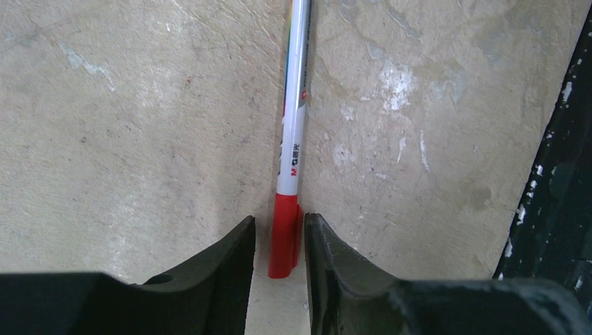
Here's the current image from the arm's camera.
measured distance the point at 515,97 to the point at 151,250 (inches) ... 8.0
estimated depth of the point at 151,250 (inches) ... 5.9
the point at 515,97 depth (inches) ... 6.1
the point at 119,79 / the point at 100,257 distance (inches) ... 3.4
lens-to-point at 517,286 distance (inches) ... 1.4
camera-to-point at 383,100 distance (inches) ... 5.9
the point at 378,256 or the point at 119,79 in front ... point at 119,79
